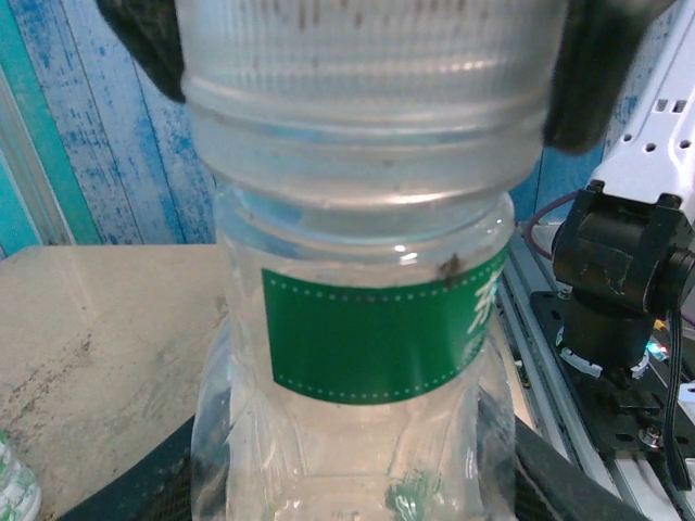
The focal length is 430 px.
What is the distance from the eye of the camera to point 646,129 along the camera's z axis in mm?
281

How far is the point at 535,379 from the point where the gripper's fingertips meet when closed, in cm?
33.3

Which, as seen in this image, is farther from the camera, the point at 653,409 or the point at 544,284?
the point at 544,284

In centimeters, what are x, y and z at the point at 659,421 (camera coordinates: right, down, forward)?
(22.3, 11.5, 30.1)

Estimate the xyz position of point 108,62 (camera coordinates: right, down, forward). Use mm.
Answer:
(-346, -284, 600)

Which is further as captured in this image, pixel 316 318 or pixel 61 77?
pixel 61 77

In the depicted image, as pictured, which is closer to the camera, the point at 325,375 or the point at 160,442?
the point at 325,375

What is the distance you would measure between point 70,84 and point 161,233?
257 millimetres

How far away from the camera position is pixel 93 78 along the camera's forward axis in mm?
614

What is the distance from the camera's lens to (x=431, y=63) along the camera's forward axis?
2.16 inches

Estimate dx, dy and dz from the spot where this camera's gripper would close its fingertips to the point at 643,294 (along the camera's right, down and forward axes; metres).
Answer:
(0.193, -0.011, 0.181)

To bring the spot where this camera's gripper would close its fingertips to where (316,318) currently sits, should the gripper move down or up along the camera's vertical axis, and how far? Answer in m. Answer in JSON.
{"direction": "up", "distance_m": 0.024}

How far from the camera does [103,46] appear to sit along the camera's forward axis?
59.1 cm

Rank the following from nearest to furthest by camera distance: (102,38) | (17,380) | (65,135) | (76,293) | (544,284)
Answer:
(17,380) → (544,284) → (76,293) → (102,38) → (65,135)

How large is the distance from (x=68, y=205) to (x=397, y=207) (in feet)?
2.718

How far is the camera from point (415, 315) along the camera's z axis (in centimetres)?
6.5

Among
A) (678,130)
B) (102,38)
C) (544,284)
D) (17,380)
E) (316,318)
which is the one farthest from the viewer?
(102,38)

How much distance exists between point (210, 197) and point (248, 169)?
0.654 m

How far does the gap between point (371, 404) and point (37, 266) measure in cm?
71.6

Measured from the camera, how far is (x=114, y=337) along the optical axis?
453mm

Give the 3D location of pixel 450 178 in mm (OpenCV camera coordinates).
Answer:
(15, -12, 62)

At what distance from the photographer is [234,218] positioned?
6.8 centimetres

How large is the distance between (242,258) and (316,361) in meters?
0.021

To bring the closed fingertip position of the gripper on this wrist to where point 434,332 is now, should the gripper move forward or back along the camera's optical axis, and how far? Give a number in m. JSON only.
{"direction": "back", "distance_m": 0.028}

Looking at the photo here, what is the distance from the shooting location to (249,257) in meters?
0.068

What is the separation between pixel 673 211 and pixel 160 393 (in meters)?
0.416

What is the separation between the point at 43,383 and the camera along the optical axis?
39.4 cm
